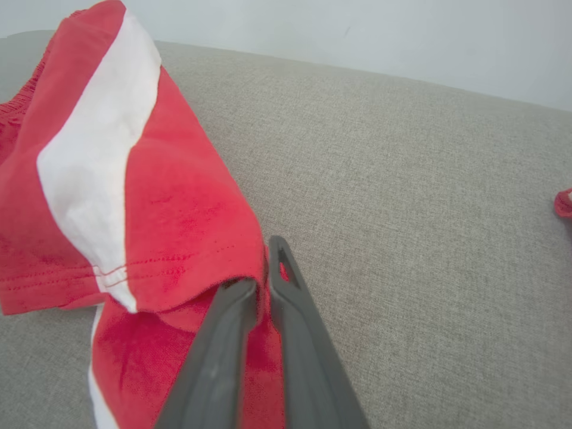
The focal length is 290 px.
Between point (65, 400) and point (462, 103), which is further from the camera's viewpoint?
point (462, 103)

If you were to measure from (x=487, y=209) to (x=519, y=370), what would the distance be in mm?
98

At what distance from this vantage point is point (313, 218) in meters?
0.184

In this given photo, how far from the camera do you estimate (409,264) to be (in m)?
0.166

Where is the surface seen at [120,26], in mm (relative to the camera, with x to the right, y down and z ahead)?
(-111, -126, 187)

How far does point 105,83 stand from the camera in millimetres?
152

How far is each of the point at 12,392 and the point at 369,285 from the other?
0.605ft

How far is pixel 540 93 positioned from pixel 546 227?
344 mm

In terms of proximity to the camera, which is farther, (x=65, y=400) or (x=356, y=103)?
(x=356, y=103)

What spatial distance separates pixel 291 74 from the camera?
31.6cm

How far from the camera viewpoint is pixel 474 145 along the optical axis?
237 mm

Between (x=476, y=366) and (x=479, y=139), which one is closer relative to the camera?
(x=476, y=366)

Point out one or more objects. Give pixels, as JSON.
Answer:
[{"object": "garment", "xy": [119, 197]}]

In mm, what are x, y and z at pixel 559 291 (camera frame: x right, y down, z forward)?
(146, 41, 157)

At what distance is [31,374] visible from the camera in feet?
0.437

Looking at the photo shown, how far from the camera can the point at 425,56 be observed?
1.404 ft

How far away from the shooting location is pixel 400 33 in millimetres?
420

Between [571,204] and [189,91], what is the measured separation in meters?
0.306
